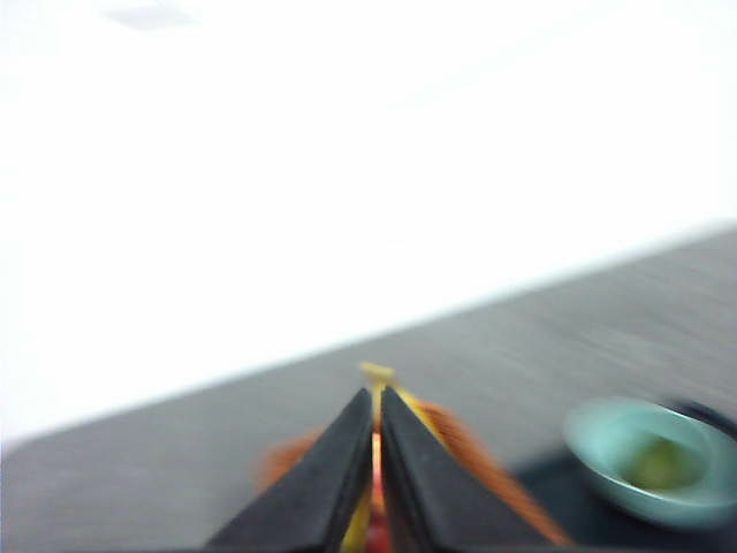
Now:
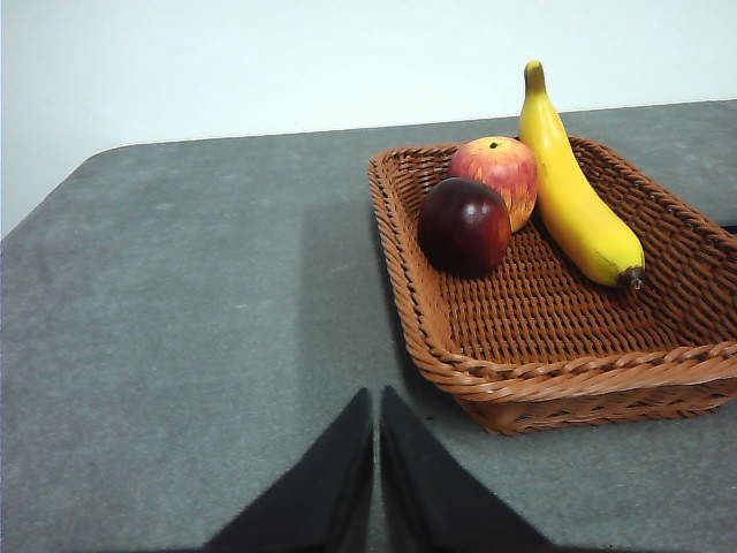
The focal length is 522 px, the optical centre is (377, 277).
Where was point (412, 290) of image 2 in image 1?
out of view
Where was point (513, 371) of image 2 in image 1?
out of view
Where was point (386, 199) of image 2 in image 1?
hidden
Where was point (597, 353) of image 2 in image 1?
out of view
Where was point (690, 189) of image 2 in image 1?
[499, 404]
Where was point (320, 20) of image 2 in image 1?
[172, 298]
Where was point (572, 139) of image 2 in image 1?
hidden
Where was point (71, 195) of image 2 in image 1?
out of view
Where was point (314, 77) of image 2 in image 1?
[174, 342]
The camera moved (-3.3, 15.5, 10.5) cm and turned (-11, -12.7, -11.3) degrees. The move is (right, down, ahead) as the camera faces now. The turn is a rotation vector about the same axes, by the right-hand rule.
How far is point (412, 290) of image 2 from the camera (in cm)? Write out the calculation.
Match in image 1: out of view, so can't triangulate
Depth by eye ~ 26.2 cm
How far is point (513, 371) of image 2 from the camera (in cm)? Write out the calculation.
Match in image 1: out of view, so can't triangulate
Depth by eye ~ 20.9 cm
